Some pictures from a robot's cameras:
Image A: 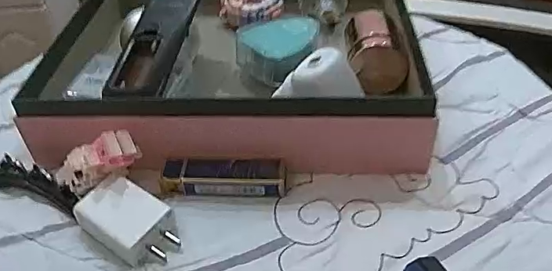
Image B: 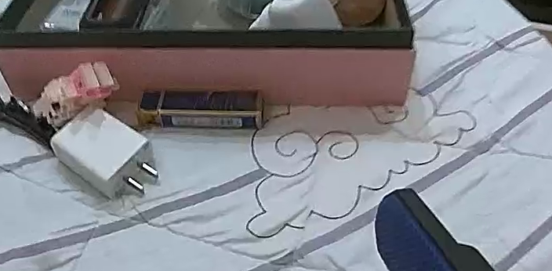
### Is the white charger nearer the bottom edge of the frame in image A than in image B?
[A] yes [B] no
[A]

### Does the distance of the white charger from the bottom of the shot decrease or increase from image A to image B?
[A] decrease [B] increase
[B]

